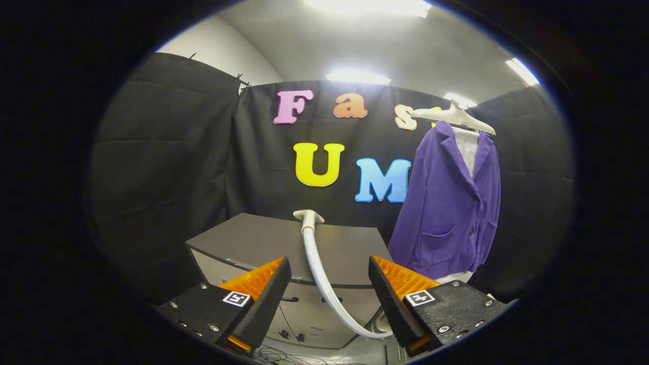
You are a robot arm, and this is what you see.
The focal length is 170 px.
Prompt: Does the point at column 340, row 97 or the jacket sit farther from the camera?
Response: The point at column 340, row 97, it's more distant.

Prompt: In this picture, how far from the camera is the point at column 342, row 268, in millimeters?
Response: About 332 mm from the camera.

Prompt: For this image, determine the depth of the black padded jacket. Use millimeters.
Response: No black padded jacket in view, so I can't say.

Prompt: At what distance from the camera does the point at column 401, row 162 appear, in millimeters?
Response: The depth is 1026 mm.

